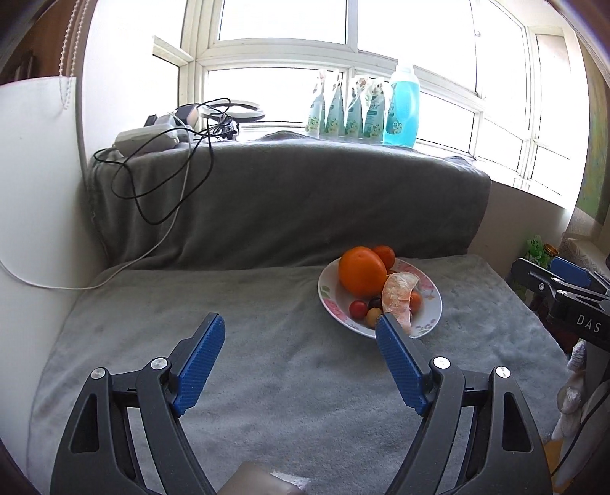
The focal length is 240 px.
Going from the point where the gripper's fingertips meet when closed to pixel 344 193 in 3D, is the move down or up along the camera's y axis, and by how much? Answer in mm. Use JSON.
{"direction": "up", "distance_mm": 132}

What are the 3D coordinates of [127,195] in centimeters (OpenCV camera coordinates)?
(-28.7, -9.6, 30.3)

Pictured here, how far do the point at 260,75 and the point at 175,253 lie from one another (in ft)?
3.123

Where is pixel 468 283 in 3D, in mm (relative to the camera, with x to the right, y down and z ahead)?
(321, 58, 362)

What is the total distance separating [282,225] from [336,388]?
0.265 meters

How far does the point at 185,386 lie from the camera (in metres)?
0.065

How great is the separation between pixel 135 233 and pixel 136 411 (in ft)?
1.009

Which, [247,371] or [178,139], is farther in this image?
[178,139]

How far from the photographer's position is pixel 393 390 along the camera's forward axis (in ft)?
0.681

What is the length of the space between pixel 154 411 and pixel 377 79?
2.863 ft

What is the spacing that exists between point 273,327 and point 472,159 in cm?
155.9

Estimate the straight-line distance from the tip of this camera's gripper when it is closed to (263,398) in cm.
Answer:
14.0

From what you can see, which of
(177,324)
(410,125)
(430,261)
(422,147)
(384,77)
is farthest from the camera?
(422,147)

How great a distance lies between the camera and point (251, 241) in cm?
39.6

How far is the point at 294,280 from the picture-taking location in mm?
362

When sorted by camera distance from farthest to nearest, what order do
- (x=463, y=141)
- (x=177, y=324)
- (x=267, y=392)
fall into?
(x=463, y=141) > (x=177, y=324) > (x=267, y=392)

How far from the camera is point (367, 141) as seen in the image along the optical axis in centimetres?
68.5

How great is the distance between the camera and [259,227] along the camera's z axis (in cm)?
38.3

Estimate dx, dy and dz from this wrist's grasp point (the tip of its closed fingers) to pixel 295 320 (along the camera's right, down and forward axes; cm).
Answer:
(-0.6, 5.2, 16.6)

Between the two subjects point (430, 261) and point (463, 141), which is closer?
point (430, 261)

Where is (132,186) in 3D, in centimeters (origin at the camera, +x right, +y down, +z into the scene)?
(-26.9, -10.7, 29.6)

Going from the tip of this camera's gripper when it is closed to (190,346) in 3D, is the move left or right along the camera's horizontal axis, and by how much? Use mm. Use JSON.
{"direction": "left", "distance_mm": 44}

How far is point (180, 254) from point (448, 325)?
1.515ft

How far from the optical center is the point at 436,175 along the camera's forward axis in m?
0.368

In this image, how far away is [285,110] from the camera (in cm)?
96.5

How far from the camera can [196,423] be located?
0.548 feet

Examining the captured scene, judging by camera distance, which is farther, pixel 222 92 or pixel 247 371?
pixel 222 92
